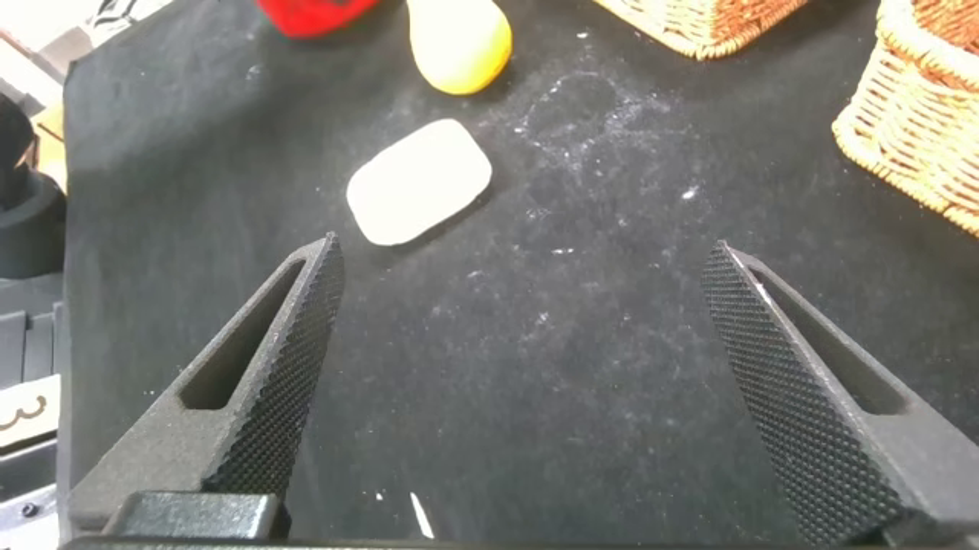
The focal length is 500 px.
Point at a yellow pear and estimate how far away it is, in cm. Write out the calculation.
Location: (461, 28)
Endpoints: (412, 47), (511, 47)
Apparent size = 511 - 412 = 99 px
Real size ≈ 6.9 cm
Distance from the camera = focal length * real size / apparent size = 500 * 6.9 / 99 = 34.8 cm
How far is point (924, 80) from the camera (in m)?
0.196
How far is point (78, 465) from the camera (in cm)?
30.2
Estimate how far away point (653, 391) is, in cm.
22.1
